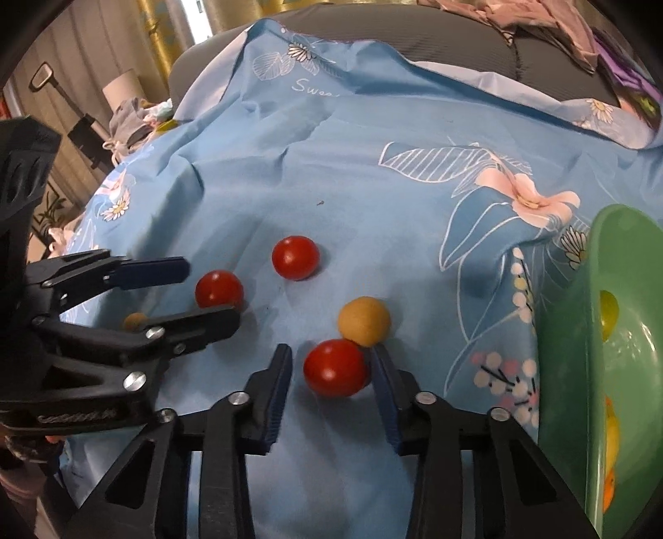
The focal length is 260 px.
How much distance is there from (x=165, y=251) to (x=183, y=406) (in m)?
0.134

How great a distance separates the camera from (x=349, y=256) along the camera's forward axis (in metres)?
0.164

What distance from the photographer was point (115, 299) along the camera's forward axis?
0.147 meters

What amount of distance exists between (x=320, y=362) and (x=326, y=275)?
64 mm

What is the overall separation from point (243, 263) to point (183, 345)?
0.091 metres

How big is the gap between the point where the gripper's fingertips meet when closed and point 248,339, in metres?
0.052

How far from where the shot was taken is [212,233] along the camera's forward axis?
0.646 ft

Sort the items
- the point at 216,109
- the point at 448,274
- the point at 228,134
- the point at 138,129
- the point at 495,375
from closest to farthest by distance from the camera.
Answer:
the point at 495,375, the point at 448,274, the point at 228,134, the point at 216,109, the point at 138,129

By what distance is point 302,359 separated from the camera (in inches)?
5.21

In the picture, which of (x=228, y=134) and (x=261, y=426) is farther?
(x=228, y=134)

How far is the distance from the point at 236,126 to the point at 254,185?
0.628ft

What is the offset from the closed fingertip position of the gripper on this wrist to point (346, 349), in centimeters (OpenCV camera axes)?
(0.6, -0.7, -1.8)

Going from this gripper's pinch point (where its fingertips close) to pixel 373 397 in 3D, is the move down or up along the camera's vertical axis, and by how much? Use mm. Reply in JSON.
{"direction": "down", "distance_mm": 19}

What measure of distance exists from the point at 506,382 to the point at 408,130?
26.3cm

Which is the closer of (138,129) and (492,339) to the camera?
(492,339)

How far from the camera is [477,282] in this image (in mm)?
127

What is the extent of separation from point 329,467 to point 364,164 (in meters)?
0.203

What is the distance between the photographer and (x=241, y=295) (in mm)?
149

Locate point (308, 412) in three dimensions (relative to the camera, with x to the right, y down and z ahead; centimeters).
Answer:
(-1.1, 6.4, 11.6)

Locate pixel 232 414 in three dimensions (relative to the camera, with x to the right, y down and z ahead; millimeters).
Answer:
(-31, 41, 69)

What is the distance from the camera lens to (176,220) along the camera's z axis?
19.9 cm

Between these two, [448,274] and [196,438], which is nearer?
[196,438]

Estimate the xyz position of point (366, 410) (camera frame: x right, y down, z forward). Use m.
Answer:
(0.017, 0.061, 0.112)

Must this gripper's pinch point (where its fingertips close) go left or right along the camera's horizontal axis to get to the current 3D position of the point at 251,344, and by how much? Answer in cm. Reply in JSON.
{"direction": "left", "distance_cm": 4.7}

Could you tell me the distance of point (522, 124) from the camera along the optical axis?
0.245m

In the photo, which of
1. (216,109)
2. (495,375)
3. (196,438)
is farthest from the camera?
(216,109)

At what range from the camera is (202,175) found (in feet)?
0.714
